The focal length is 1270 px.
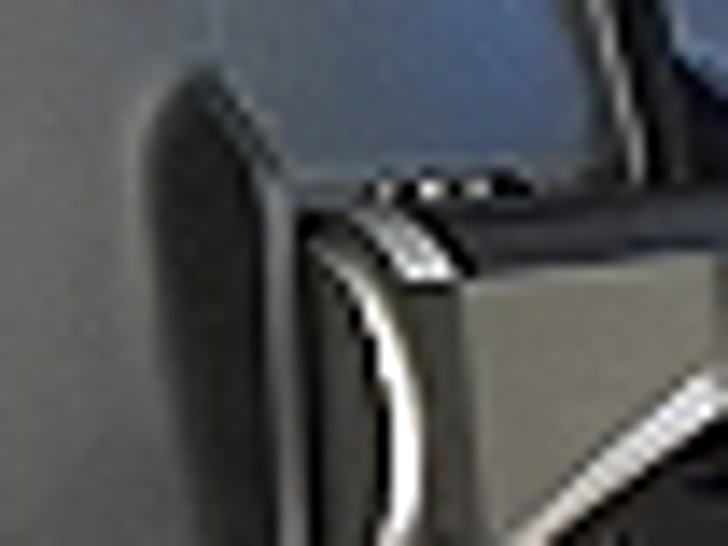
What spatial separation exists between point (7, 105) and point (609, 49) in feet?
0.88

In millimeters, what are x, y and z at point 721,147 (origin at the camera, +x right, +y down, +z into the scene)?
(138, -51, 540)

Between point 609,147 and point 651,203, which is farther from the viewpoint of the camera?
point 609,147

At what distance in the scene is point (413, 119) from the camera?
20.07 inches

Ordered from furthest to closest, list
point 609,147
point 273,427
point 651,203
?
1. point 609,147
2. point 651,203
3. point 273,427

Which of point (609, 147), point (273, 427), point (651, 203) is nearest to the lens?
point (273, 427)

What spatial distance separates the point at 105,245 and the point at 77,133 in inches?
1.52

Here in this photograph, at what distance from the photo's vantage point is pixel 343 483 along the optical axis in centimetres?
38.7

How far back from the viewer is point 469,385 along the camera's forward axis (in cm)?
35.7

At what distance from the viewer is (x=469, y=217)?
1.351 feet

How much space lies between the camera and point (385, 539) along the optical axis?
14.83 inches

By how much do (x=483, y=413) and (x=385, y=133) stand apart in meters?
0.17

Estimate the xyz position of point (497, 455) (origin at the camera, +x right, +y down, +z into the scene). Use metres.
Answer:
(0.033, 0.048, 0.353)

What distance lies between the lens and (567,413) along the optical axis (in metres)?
0.34

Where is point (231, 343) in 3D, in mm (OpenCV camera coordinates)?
(-42, 22, 401)

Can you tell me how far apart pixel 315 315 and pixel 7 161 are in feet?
0.36

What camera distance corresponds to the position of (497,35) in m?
0.54

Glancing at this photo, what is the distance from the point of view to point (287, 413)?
1.286 feet

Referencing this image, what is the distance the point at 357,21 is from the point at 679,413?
0.24m

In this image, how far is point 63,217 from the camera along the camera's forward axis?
1.321 feet

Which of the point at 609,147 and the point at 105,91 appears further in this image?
the point at 609,147

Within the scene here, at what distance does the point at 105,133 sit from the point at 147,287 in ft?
0.17
